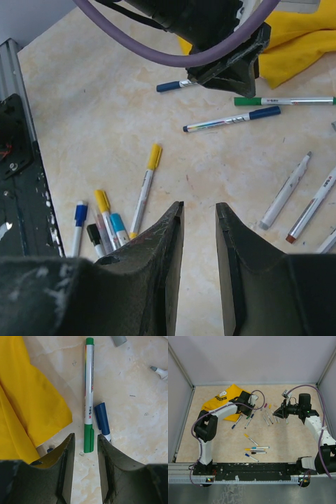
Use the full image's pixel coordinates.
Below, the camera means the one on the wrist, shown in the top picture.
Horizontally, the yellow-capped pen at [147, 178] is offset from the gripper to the left.
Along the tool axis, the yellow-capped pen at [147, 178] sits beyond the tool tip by 167 mm.
